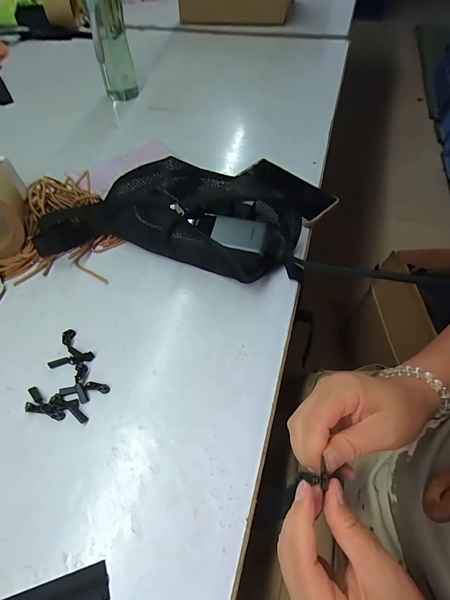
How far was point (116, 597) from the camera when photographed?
216mm

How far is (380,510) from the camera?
268 millimetres

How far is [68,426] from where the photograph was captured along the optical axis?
0.993 ft

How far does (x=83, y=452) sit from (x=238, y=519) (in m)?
0.173

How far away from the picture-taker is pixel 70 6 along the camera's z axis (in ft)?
2.897

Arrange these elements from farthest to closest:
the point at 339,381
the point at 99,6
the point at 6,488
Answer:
the point at 99,6, the point at 6,488, the point at 339,381

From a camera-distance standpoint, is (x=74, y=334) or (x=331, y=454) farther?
(x=74, y=334)

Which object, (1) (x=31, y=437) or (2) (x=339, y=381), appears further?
(1) (x=31, y=437)

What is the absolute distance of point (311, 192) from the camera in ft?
1.761

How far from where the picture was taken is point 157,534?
24.7 cm

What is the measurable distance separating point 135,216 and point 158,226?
3.4 cm

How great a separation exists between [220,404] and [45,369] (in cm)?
21.8

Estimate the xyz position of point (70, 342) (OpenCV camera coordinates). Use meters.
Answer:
(-0.199, 0.057, 0.367)

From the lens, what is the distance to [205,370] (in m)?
0.353

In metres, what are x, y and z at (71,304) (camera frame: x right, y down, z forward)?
(-0.211, 0.011, 0.402)

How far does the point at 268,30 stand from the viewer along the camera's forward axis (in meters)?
0.943

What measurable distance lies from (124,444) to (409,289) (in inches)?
39.08

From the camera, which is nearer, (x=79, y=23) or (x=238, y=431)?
(x=238, y=431)

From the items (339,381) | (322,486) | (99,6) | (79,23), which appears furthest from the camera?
(79,23)

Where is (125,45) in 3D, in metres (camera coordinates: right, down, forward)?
(-0.206, -0.491, 0.691)

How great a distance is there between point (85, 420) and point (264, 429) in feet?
0.652

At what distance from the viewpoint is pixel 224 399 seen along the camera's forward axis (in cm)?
33.3

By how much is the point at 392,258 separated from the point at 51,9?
3.724 feet
